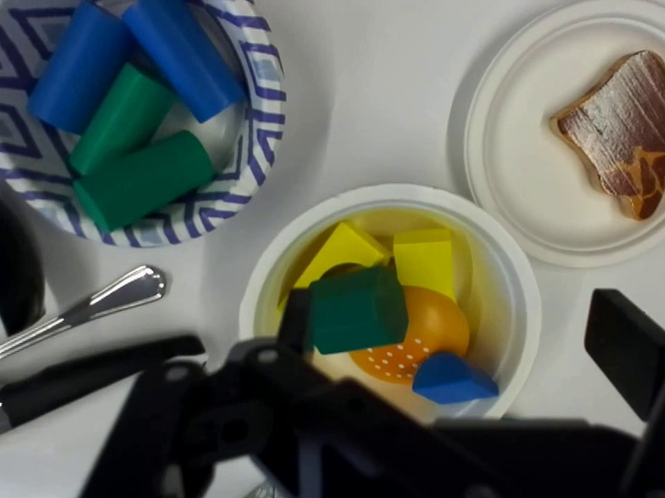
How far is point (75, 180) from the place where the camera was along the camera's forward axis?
26.6 cm

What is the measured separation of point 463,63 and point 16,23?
0.221m

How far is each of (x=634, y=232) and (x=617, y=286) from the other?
39mm

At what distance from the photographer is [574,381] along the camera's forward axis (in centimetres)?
34.5

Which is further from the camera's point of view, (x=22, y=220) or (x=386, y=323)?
(x=22, y=220)

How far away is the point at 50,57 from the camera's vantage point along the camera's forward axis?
24.1 centimetres

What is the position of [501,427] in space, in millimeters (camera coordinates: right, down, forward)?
(32, 34, 94)

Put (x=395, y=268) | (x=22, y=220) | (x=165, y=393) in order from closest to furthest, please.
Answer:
1. (x=165, y=393)
2. (x=395, y=268)
3. (x=22, y=220)

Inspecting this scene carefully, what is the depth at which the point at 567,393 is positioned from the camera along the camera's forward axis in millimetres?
347

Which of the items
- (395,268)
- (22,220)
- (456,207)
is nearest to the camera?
(456,207)

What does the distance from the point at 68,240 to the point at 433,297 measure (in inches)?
8.51

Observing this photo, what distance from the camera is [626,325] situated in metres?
0.133

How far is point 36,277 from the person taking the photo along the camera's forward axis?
0.293 metres

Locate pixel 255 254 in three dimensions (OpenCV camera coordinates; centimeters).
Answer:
(-4.7, 0.4, 31.4)

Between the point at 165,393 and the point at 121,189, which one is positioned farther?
the point at 121,189

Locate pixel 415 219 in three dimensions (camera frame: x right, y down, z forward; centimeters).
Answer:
(4.6, -1.6, 27.7)

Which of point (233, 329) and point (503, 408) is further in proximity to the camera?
point (233, 329)

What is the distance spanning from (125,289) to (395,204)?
0.174 m

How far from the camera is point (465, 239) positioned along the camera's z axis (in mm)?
277

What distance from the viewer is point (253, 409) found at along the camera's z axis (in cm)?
11.3

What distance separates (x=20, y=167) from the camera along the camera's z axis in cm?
24.7

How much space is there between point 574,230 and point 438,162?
9.8 cm

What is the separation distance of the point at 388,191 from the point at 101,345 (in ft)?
0.696
